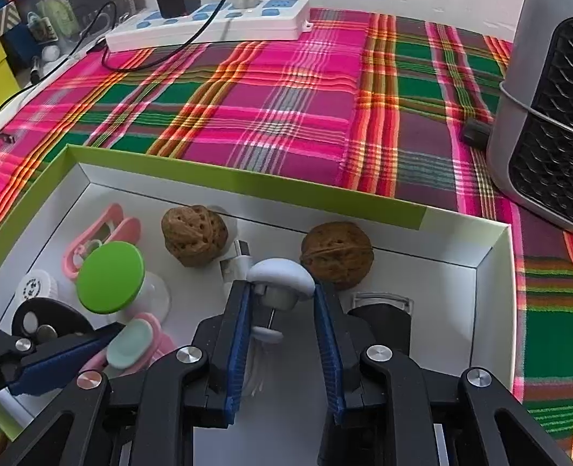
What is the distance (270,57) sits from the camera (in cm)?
26.9

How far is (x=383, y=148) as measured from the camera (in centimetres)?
19.1

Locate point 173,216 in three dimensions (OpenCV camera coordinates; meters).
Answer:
(-0.048, -0.007, 0.136)

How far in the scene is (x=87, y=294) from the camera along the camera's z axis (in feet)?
0.377

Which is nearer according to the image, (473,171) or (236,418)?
(236,418)

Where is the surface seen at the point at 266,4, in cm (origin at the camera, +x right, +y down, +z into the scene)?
(-2.2, -24.9, 30.2)

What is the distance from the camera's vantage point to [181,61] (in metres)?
0.288

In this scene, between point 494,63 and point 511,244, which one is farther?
point 494,63

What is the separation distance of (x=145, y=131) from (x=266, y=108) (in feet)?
0.295

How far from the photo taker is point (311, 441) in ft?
0.350

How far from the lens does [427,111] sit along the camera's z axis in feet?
0.685

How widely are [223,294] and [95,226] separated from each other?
76mm

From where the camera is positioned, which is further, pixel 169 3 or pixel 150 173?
pixel 169 3

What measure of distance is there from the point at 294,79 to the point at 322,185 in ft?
0.510

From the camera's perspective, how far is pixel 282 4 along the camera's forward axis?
11.70 inches

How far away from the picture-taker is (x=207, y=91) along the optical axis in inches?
9.51

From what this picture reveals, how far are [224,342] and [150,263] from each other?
8.8 centimetres

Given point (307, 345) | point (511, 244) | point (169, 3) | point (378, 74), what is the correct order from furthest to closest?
point (169, 3) → point (378, 74) → point (307, 345) → point (511, 244)

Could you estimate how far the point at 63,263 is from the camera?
5.46 inches

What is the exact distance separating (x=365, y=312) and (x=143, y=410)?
80 millimetres

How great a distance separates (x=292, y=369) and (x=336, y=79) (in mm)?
212

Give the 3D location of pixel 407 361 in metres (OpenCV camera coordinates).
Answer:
(0.031, 0.033, 0.076)

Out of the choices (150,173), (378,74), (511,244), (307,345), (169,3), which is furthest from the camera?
(169,3)
